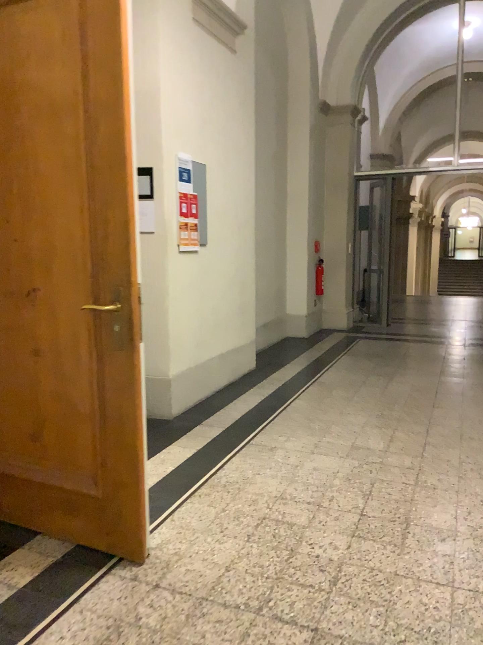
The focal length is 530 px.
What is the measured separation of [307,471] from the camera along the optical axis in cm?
292

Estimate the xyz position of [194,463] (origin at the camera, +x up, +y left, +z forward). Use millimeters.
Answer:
(-838, 265, 3025)

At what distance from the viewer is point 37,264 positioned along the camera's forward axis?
2.17 metres

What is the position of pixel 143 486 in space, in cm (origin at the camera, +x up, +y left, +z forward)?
(-71, 40, 221)

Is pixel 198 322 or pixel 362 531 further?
pixel 198 322

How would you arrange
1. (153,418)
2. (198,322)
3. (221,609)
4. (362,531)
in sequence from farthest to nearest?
(198,322), (153,418), (362,531), (221,609)

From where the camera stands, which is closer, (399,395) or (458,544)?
(458,544)

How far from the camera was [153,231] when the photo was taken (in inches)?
138

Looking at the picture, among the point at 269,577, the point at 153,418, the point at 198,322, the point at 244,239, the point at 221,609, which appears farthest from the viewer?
the point at 244,239

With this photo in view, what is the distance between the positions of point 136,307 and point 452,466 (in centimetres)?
204

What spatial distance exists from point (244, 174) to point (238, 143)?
0.27 metres

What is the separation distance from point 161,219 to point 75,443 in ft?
5.89

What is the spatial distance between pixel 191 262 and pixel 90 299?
1.97 meters

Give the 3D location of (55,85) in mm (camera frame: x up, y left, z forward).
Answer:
(865, 698, 2012)

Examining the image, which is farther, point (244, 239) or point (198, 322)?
point (244, 239)

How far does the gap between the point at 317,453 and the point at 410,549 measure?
1042 millimetres

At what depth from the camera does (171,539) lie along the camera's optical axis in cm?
224

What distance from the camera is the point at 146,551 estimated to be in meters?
2.13

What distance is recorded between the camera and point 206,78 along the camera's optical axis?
406cm

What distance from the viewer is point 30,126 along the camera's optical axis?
2.09 meters

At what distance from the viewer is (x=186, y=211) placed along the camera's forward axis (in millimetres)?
3863

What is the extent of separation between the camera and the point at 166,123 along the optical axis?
11.6ft

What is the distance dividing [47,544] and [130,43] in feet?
9.15
